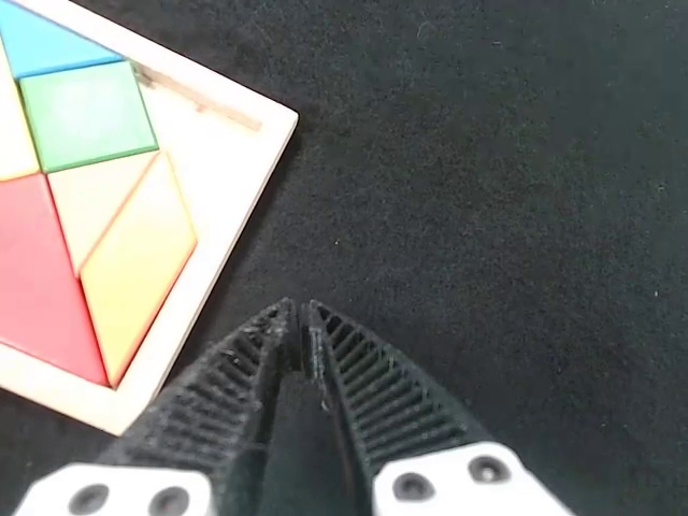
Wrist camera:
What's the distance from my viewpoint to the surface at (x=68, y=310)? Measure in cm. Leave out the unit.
14.4
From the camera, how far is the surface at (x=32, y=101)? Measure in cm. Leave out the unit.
16.3
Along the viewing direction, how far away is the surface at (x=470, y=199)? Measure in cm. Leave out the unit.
19.4
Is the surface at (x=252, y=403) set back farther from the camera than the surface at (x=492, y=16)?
no
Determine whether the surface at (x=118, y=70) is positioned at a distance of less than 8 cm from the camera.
no
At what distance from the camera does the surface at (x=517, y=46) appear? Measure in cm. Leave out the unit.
22.6
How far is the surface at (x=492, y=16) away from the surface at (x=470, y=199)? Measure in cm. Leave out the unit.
9.8
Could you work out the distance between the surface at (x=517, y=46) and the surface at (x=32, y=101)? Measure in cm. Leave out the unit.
20.0
